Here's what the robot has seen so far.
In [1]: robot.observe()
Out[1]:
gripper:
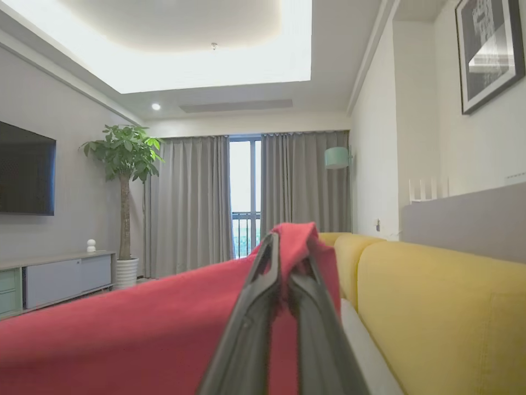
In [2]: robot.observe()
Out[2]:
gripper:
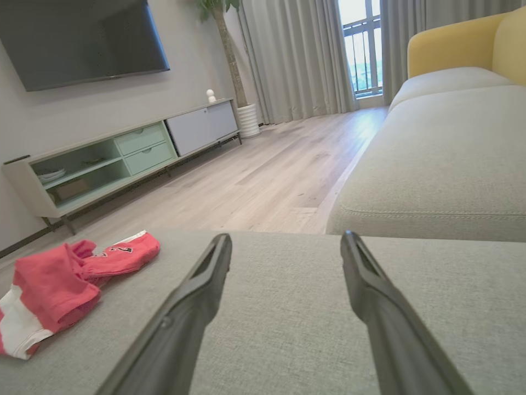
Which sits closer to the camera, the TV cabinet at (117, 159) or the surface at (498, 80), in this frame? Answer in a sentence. Measured from the camera, the closer of the TV cabinet at (117, 159) and the surface at (498, 80) is the surface at (498, 80).
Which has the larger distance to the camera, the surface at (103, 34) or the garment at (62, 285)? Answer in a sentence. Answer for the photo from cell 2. Of the surface at (103, 34) and the garment at (62, 285), the camera is farther from the surface at (103, 34).
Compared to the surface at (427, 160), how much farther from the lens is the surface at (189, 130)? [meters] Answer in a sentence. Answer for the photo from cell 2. The surface at (189, 130) is more remote from the camera than the surface at (427, 160) by 2.02 meters.
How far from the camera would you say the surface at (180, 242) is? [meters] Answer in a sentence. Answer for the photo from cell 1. Along the camera's viewing axis, the surface at (180, 242) is 3.99 meters out.
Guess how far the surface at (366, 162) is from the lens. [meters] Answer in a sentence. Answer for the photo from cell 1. The surface at (366, 162) appears at a camera distance of 2.72 meters.
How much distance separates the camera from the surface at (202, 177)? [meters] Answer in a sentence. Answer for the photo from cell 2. The camera is separated from the surface at (202, 177) by 2.29 meters.
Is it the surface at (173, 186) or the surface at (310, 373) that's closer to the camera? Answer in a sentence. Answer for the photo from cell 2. Of the surface at (173, 186) and the surface at (310, 373), the lower depth value goes to the surface at (310, 373).
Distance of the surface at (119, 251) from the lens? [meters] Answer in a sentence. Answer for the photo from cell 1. The range from the camera to the surface at (119, 251) is 3.42 meters.
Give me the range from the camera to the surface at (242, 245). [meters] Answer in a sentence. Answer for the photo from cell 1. From the lens, the surface at (242, 245) is about 3.98 meters away.
